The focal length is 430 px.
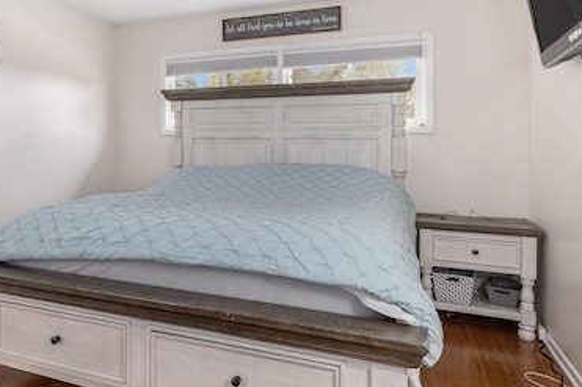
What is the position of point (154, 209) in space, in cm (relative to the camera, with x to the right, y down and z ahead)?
(-67, 8, 203)

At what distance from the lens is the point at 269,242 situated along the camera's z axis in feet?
4.94

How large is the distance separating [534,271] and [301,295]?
6.04ft

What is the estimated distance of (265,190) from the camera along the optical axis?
2.74 meters

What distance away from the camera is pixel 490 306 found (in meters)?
2.93

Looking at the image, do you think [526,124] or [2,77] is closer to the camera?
[2,77]

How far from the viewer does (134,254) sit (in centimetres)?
158

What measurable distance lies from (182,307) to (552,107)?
2.26 meters

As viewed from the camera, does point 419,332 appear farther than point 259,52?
No

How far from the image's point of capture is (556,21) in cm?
196

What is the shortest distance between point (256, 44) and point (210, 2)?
1.70 feet

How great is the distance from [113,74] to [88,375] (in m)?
3.03

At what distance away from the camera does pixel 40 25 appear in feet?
9.64

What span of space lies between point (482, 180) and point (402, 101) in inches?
31.3

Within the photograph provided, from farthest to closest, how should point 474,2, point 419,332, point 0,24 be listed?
point 474,2 → point 0,24 → point 419,332

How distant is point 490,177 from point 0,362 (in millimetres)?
3173

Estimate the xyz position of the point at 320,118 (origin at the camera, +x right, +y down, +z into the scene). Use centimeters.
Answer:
(20, -58, 330)

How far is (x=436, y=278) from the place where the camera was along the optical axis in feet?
9.81

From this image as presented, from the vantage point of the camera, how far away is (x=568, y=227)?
2.37 meters

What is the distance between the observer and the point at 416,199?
11.3 ft

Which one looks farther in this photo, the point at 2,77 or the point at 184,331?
the point at 2,77

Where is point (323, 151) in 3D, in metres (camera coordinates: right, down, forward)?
(0.22, -0.33, 3.29)

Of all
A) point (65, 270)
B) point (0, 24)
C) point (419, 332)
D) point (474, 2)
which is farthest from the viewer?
point (474, 2)
